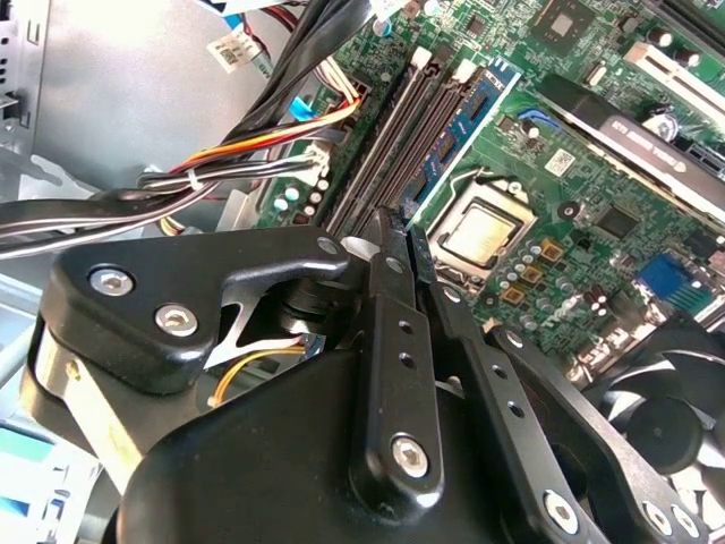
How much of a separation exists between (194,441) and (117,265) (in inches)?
1.42

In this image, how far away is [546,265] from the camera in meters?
0.279

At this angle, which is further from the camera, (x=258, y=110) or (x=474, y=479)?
(x=258, y=110)

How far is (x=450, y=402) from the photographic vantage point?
91 millimetres

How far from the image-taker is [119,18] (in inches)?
9.15

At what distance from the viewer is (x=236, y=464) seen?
0.198ft

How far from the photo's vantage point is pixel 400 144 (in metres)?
0.238

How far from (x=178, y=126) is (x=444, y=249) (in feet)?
0.565

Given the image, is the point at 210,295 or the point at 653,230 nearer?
the point at 210,295

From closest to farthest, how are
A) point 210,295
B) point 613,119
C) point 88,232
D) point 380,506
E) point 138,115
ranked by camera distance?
point 380,506
point 210,295
point 613,119
point 88,232
point 138,115

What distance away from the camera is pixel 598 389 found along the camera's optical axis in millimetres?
261

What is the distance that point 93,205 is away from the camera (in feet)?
0.593

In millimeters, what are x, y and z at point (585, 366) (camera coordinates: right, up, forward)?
(158, -69, 314)

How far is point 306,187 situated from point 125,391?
0.194 m

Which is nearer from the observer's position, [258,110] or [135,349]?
[135,349]

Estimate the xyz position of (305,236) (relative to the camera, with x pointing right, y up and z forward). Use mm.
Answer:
(-15, 8, 119)

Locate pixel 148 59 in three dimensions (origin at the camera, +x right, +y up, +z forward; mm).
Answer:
(-116, 114, 242)

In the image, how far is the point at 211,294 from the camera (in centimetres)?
8.4

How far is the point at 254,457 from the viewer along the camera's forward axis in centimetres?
6.2

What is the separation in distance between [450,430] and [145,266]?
6.4cm

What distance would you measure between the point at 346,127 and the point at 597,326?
216mm

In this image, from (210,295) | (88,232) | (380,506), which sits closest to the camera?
(380,506)

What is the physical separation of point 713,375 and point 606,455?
171 mm
